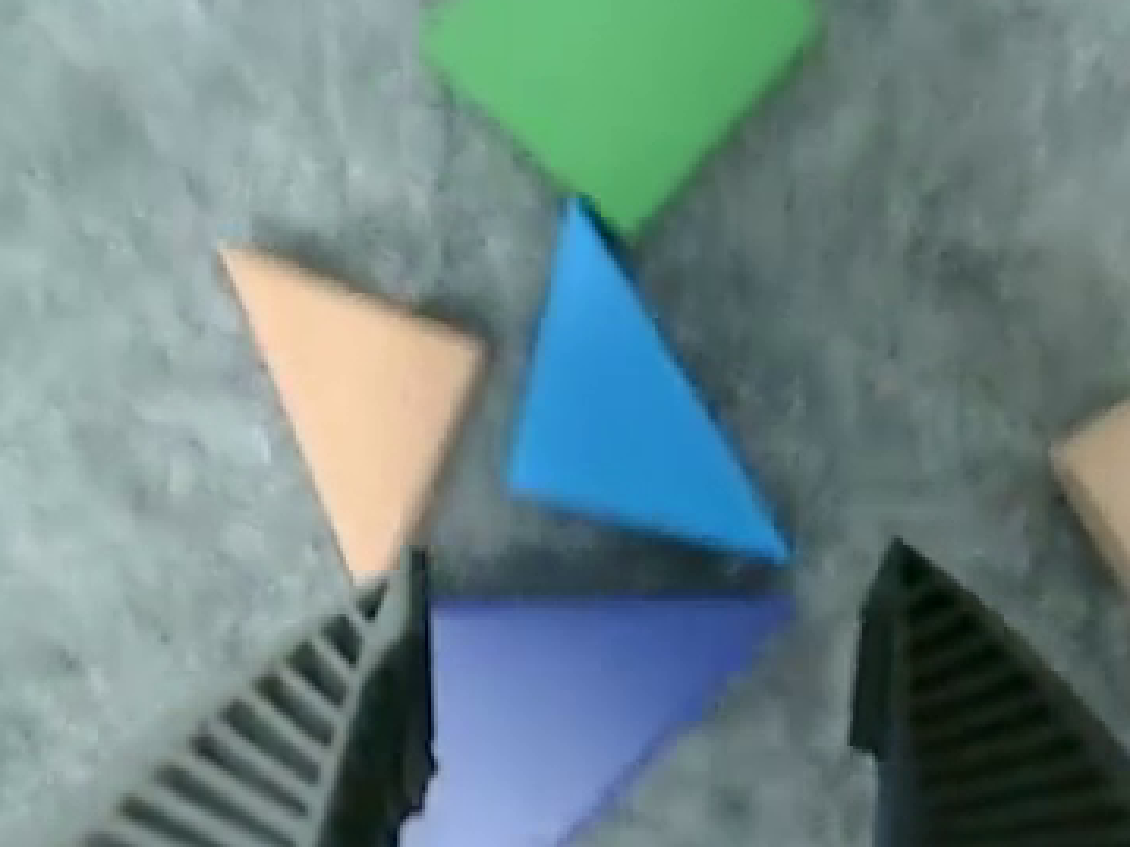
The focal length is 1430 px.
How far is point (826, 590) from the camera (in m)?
0.153
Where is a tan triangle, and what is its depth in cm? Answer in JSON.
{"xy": [369, 401], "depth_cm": 15.1}
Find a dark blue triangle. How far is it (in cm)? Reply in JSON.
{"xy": [536, 732], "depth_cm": 14.6}
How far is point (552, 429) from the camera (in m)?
0.150
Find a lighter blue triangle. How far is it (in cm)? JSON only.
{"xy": [618, 401], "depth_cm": 14.9}
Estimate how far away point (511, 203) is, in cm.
16.0
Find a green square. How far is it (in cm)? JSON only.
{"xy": [618, 26], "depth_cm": 15.1}
